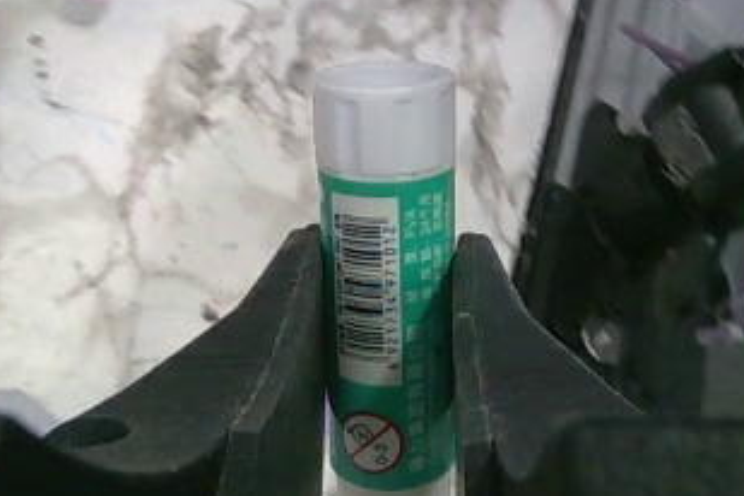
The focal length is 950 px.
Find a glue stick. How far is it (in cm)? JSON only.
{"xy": [386, 126], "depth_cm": 12.2}
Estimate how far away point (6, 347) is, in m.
0.365
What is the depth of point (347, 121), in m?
0.123
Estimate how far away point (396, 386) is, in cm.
8.7
